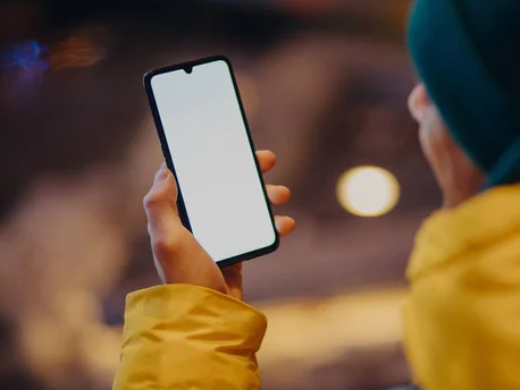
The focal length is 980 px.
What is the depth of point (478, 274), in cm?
51.5
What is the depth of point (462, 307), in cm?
51.9
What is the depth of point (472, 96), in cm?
53.1
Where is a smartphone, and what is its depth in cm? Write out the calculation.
Pixel: (212, 158)
Opposite edges: (181, 65), (244, 260)
Span in pixels = sqrt((244 - 181)^2 + (260 - 65)^2) = 205 px
Actual span ≈ 15.2 cm
Depth = focal length * actual span / span in pixels = 980 * 15.2 / 205 = 72.7 cm
